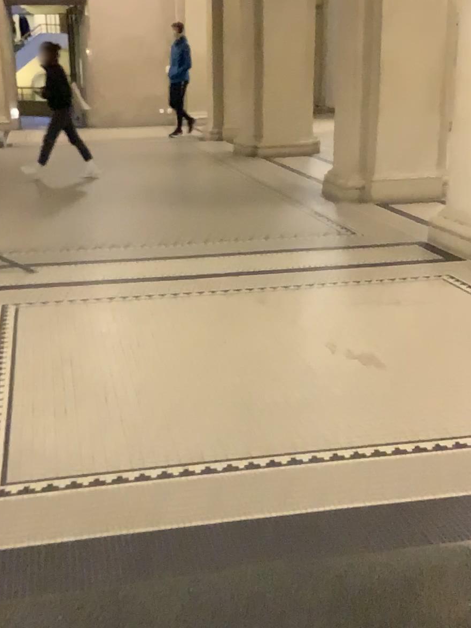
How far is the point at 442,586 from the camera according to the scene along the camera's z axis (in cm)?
238

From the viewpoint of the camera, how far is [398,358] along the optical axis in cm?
413

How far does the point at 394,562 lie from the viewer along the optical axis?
2.51 meters

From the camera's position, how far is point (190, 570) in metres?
2.48

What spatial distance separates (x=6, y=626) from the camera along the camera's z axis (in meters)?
2.21

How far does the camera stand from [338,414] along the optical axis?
11.6 feet

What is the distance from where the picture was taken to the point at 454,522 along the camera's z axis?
8.93 ft

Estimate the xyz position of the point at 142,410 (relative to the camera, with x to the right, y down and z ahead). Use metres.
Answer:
(-0.39, 0.40, 3.58)

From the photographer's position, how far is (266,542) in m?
2.62

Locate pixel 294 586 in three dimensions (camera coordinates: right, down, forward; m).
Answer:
(0.16, 0.76, 2.40)

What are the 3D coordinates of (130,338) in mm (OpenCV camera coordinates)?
(-553, 128, 4491)

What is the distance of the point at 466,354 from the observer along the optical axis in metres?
4.13

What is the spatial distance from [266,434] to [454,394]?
2.99ft
